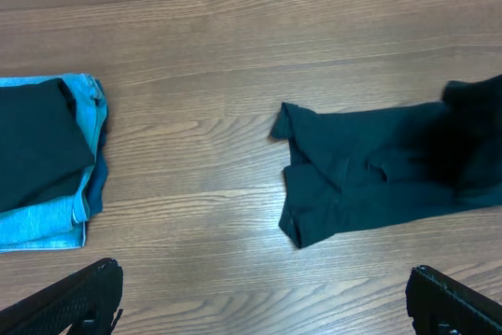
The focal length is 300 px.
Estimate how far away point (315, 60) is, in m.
0.549
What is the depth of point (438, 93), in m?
0.541
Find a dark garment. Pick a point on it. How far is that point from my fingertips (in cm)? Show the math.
Where the fingertips would meet: pixel (264, 275), depth ≈ 9.5 cm
Dark garment: pixel (30, 155), depth ≈ 38.0 cm
Ahead = object depth - fingertip depth = 38.0 - 9.5 = 28.5 cm
Right of the fingertips ≈ -29.9 cm
Down from the fingertips ≈ -5.0 cm
Total distance = sqrt(ahead^2 + right^2 + down^2) = sqrt(28.5^2 + (-29.9)^2 + (-5.0)^2) = 41.6 cm
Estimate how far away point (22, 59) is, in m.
0.531
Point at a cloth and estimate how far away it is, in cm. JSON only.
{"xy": [40, 227], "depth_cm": 40.5}
